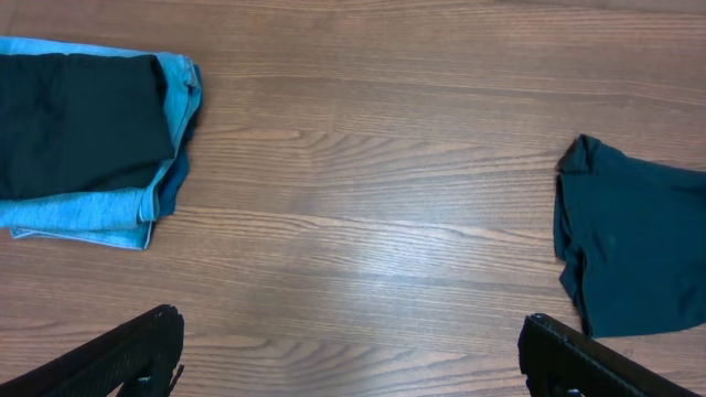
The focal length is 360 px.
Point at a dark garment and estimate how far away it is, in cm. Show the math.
Pixel: (86, 141)
Edge pixels: (87, 55), (87, 191)
Size in the image = 191 − 55 = 136 px
Physical size ≈ 15.6 cm
Depth = focal length × physical size / size in the image = 360 × 15.6 / 136 = 41.3 cm
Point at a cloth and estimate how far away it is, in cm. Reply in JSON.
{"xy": [72, 215], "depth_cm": 42.3}
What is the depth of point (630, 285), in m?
0.467
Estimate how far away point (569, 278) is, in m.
0.471
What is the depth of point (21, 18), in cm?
56.2
